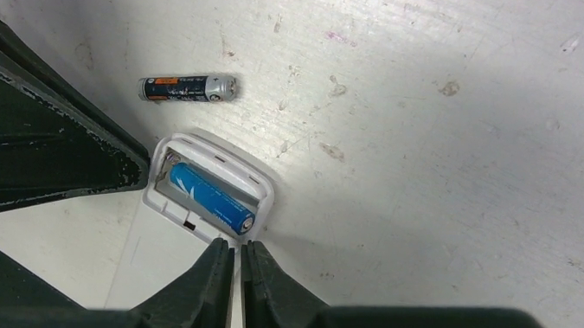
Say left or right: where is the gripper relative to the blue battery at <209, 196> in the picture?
Right
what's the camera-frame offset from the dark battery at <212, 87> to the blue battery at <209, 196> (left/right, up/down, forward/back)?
0.1 cm to the left, 4.2 cm down, 0.6 cm forward
